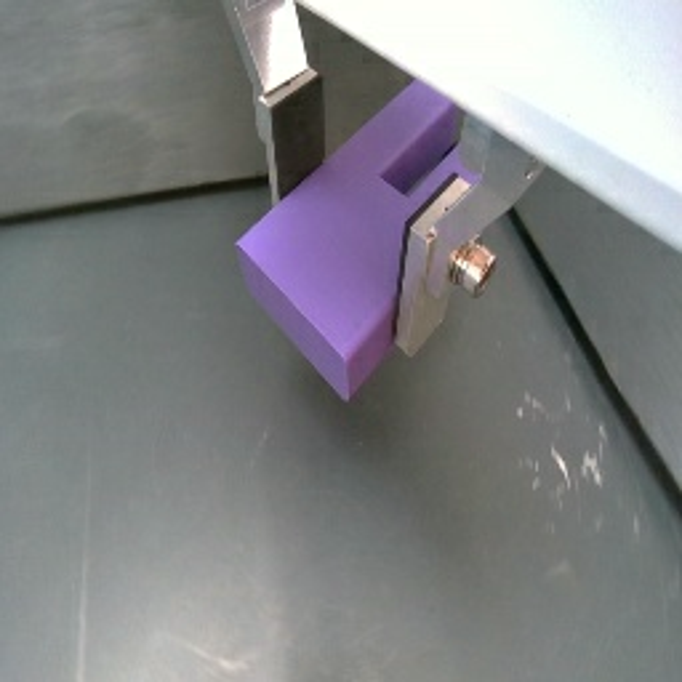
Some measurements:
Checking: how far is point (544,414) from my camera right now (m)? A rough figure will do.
0.21 metres

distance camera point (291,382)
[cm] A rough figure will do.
20 centimetres

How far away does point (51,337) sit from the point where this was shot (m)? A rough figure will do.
0.21 metres

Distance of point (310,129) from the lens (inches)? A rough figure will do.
5 inches

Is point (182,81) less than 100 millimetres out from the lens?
no

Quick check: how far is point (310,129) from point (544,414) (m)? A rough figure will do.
0.15 metres

